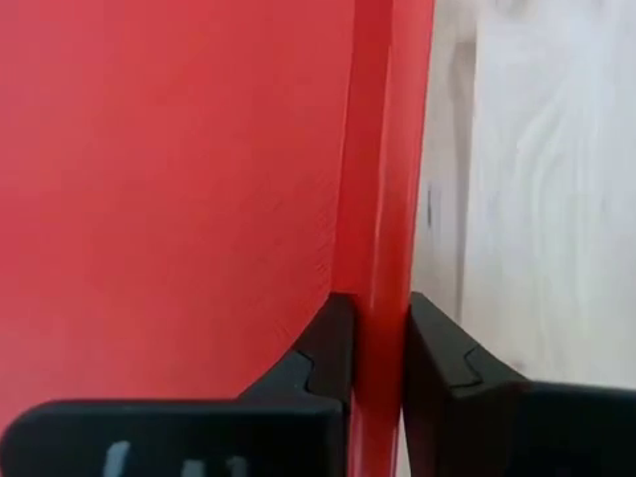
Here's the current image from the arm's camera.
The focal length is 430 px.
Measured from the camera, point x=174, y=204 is 5.2 inches away.
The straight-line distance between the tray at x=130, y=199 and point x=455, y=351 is 4.2 inches.
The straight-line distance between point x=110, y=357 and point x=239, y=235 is 2.1 inches.
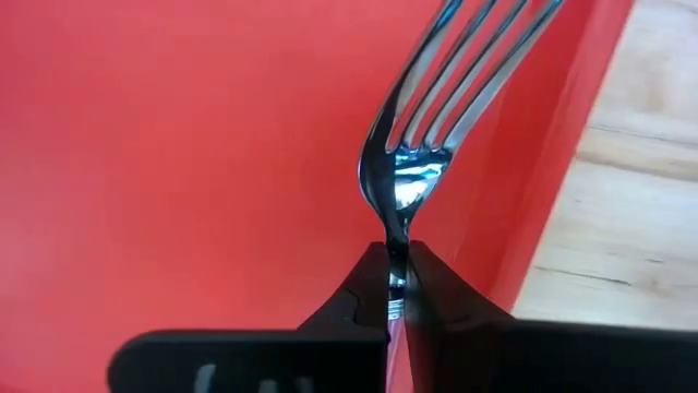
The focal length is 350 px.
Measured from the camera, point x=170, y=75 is 5.3 inches away.
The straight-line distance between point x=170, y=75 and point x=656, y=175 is 7.1 inches.
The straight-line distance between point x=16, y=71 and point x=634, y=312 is 10.6 inches.
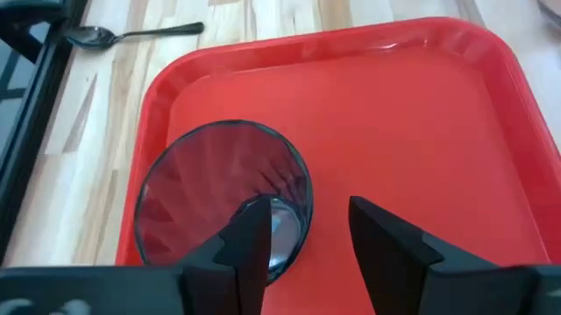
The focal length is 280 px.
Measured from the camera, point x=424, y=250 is 2.5 inches away.
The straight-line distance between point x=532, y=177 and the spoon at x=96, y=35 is 19.3 inches.
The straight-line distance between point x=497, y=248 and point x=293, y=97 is 8.6 inches.
